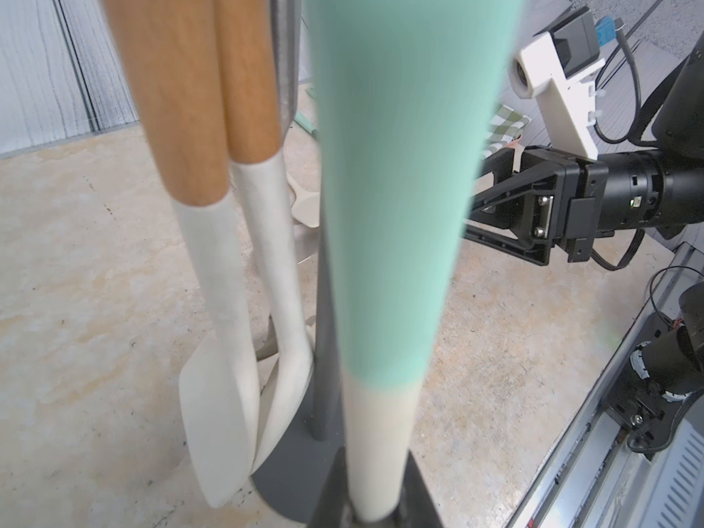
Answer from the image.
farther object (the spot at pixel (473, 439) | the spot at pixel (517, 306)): the spot at pixel (517, 306)
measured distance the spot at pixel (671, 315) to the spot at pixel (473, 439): 38.2 cm
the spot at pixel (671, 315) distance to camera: 46.9 cm
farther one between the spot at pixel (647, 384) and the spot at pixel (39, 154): the spot at pixel (39, 154)
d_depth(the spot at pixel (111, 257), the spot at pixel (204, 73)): 33.3 cm
